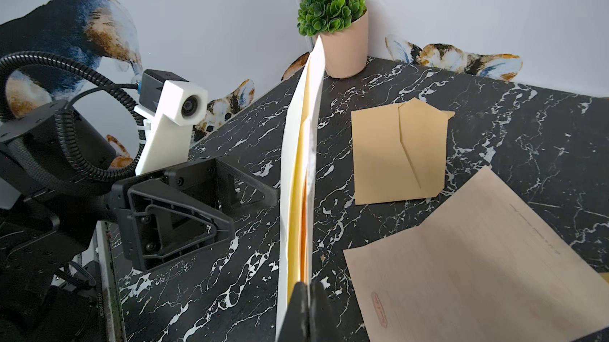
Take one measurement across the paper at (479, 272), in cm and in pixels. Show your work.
Real span ≈ 22.7 cm
Edges: (363, 319), (563, 240)
Span in the image = √((563 − 363)² + (319 − 240)²) = 215 px
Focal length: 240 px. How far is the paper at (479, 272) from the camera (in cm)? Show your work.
Distance from the camera = focal length × real span / span in the image = 240 × 22.7 / 215 = 25.3 cm
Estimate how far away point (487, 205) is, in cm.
30.5
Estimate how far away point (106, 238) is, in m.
0.471
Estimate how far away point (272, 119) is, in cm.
58.4
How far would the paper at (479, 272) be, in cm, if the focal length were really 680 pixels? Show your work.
Distance from the camera = focal length × real span / span in the image = 680 × 22.7 / 215 = 71.8 cm
